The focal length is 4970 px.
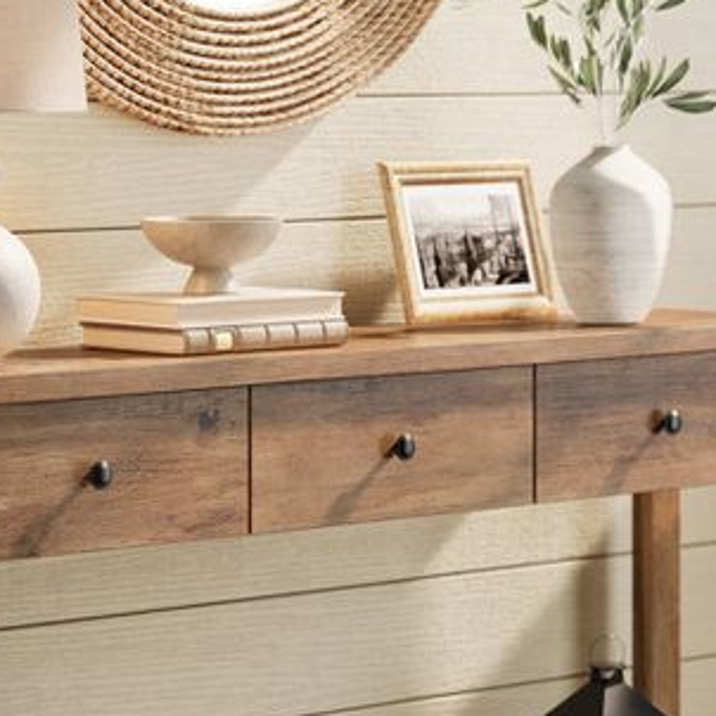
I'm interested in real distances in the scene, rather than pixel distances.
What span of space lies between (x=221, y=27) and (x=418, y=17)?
0.38 metres

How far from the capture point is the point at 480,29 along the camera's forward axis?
20.3 feet

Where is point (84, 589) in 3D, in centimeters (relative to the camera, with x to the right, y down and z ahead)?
(-31, 26, 564)

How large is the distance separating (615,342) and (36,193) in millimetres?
680

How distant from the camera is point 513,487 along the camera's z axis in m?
5.54

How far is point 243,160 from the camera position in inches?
229

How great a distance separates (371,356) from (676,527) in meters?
1.17

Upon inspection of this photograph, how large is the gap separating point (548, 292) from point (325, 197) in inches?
12.2

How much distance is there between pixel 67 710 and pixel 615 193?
875 millimetres

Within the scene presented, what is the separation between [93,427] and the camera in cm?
495

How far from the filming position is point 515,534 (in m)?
6.30

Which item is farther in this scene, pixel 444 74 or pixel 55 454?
pixel 444 74

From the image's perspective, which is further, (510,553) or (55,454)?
(510,553)

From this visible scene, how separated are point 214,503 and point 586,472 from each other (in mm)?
689

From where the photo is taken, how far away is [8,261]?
16.3ft

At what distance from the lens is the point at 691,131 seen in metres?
6.57

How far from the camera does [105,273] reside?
564 cm

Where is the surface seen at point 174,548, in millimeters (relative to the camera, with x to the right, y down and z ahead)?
(-213, 221, 5759)

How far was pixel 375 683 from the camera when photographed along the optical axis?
240 inches

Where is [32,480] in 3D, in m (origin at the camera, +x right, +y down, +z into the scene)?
(-0.32, 0.12, 4.89)
